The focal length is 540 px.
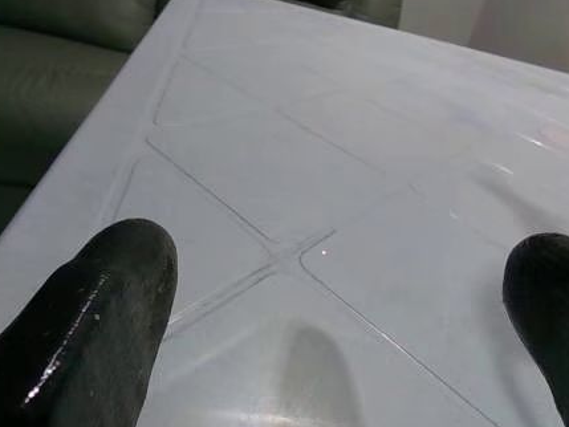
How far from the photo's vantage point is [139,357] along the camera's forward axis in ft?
0.28

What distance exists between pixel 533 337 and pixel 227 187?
177 mm

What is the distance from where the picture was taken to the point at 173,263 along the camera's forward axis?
101 millimetres

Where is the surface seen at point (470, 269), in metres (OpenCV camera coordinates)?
(0.085, 0.026, 0.240)

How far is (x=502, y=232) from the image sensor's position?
11.13 inches

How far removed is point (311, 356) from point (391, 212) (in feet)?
0.39

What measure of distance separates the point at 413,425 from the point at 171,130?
19.7cm

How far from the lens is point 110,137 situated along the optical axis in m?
0.27

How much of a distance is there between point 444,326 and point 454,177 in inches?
6.13

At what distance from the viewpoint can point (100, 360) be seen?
6.9cm

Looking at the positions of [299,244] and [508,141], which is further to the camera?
[508,141]

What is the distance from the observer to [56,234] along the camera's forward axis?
0.638 ft

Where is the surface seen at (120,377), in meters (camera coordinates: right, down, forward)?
(-0.023, 0.023, 0.076)

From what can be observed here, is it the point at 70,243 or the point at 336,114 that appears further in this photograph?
the point at 336,114

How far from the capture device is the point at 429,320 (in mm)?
202

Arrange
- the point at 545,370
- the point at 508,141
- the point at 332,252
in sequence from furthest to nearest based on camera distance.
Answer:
the point at 508,141 > the point at 332,252 > the point at 545,370

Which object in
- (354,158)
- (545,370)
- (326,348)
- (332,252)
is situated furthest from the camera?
(354,158)

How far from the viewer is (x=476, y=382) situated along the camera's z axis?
0.18m

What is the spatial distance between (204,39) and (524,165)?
0.29m

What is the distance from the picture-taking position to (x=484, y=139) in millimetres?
421

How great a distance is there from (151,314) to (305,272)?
4.89 inches

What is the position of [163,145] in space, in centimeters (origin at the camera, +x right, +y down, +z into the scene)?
(-6.0, -3.5, 27.2)

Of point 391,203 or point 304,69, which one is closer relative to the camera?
point 391,203
